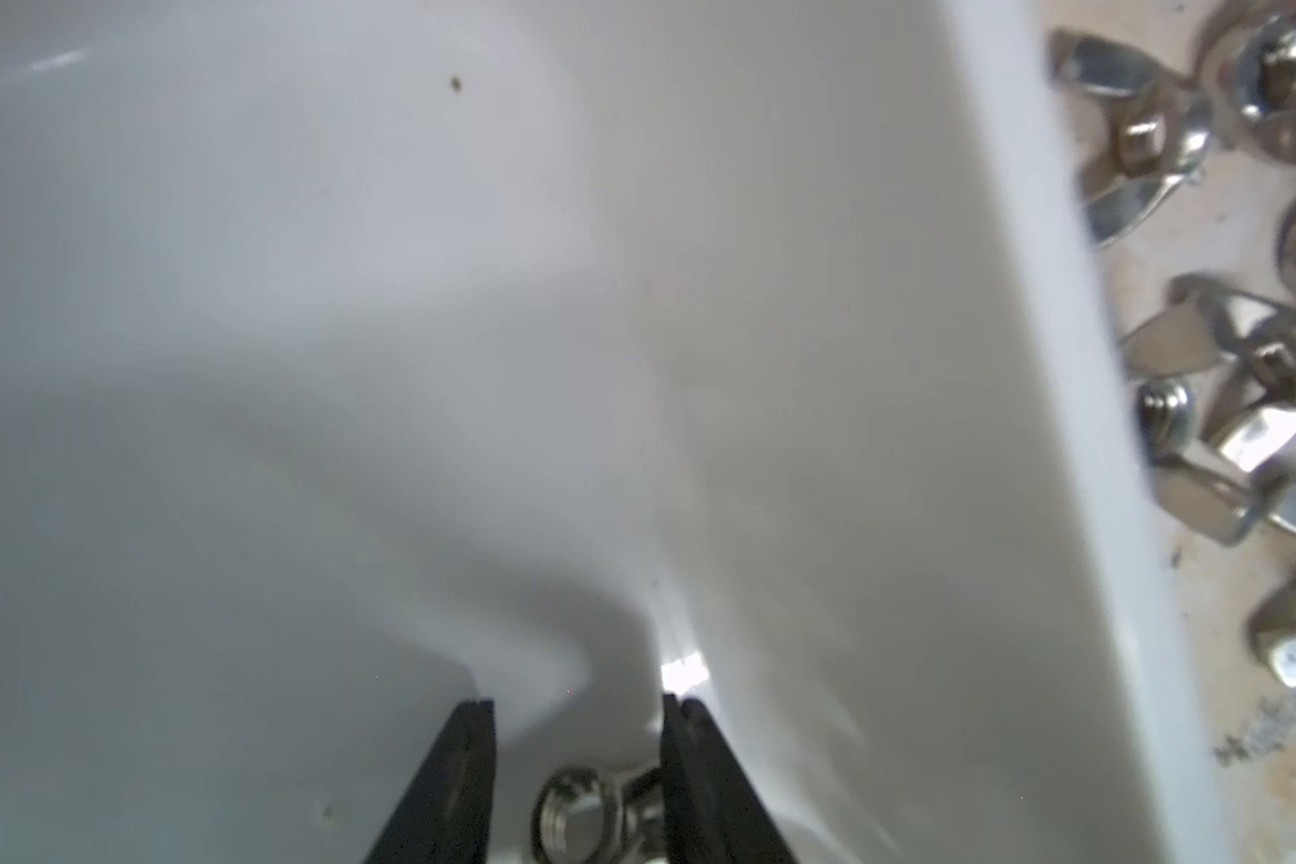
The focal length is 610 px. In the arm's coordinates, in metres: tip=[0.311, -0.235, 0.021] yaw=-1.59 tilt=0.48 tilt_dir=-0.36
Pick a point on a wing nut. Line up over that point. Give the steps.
Wing nut: at (582, 832)
Where the gripper would land: (590, 714)
Offset right in the picture ≈ -0.002 m
Offset up in the picture ≈ -0.013 m
Picture right, in the arm's axes = (cos(yaw), sin(yaw)) = (cos(-1.59), sin(-1.59)) = (-0.019, -1.000)
Picture up, in the arm's axes = (-sin(yaw), cos(yaw)) = (1.000, -0.019)
Move = offset right * picture right + offset up * picture up = -0.002 * (-0.019, -1.000) + (-0.013) * (1.000, -0.019) = (-0.013, 0.002) m
Goal = tip + move = (0.311, -0.235) + (-0.013, 0.002) = (0.298, -0.233) m
Length of the move = sqrt((-0.013)^2 + 0.002^2) = 0.013 m
Lined up before moving (within 0.02 m)? 0.013 < 0.02, so yes
